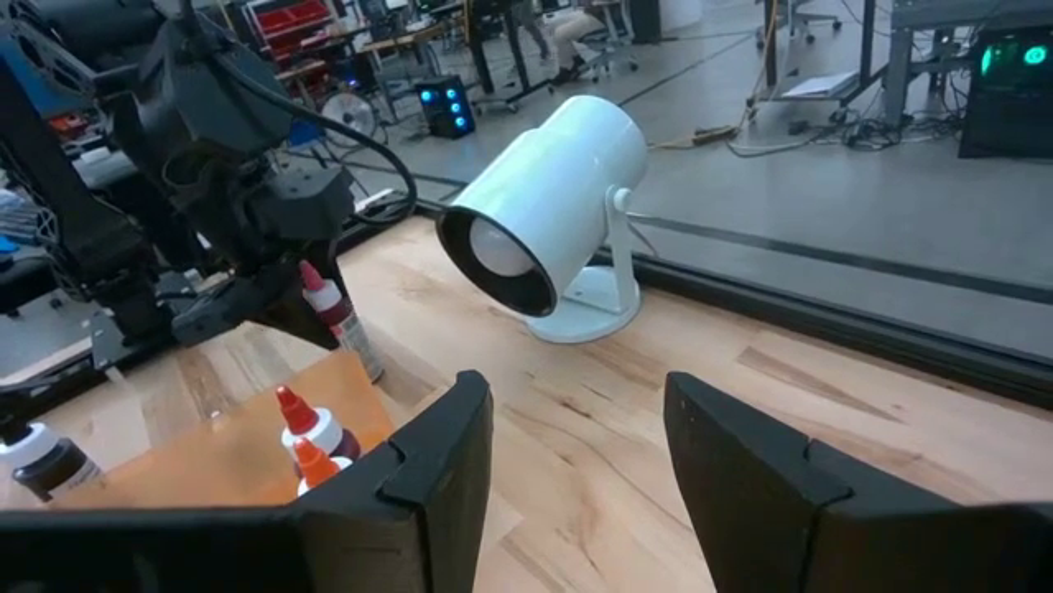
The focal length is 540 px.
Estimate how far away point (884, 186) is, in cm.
226.1
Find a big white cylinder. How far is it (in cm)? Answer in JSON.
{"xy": [571, 158], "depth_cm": 37.9}
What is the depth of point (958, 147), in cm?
238.9
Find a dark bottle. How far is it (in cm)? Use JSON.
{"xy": [50, 463], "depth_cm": 35.3}
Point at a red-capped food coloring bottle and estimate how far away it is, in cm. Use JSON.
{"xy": [334, 307], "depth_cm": 42.4}
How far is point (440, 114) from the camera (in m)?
4.230
